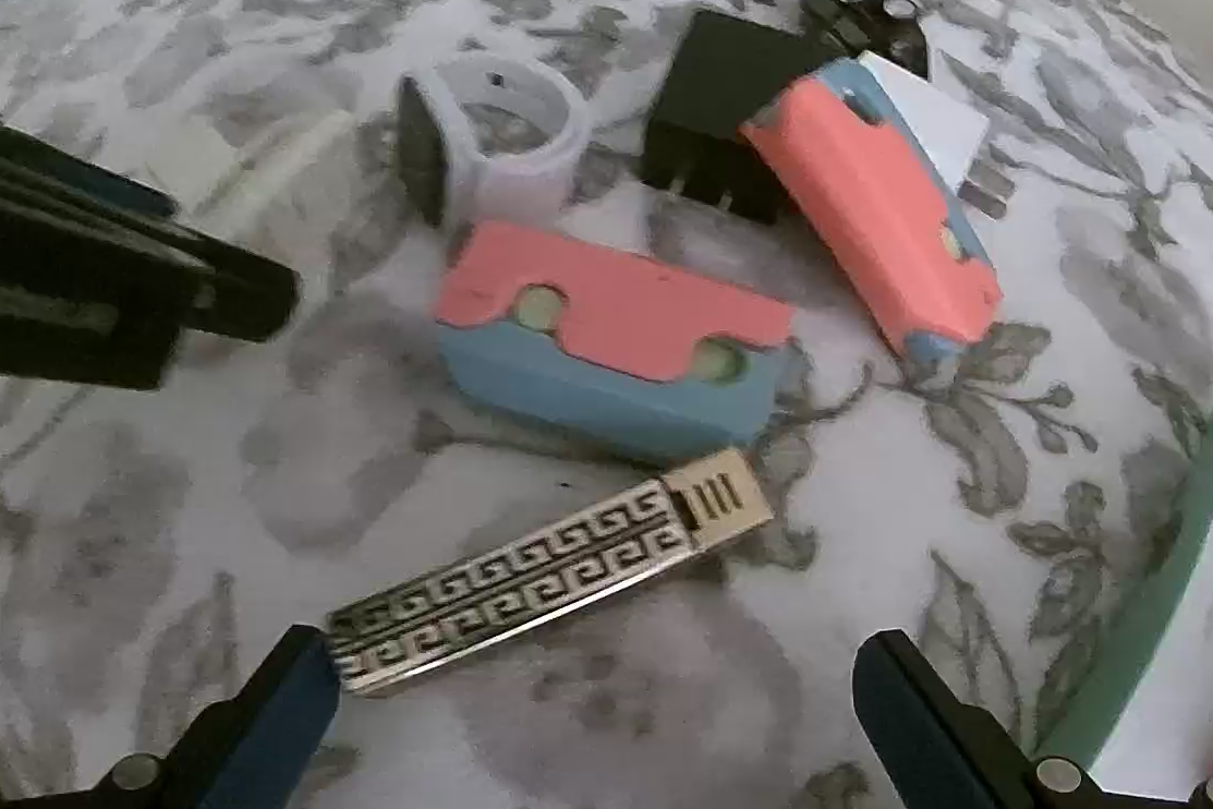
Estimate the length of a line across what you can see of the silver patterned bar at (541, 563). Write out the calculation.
Actual size ~ 1.5 cm
Edge pixels: (529, 534), (563, 616)
Size in the image = sqrt((563 - 529)**2 + (616 - 534)**2) = 89 px
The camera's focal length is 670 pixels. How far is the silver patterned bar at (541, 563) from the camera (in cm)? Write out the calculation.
Depth = focal length * actual size / size in the image = 670 * 1.5 / 89 = 11.3 cm
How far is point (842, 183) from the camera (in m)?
0.123
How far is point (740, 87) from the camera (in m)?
0.148
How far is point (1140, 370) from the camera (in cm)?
14.8
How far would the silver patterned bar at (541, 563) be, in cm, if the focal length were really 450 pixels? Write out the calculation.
Depth = focal length * actual size / size in the image = 450 * 1.5 / 89 = 7.6 cm
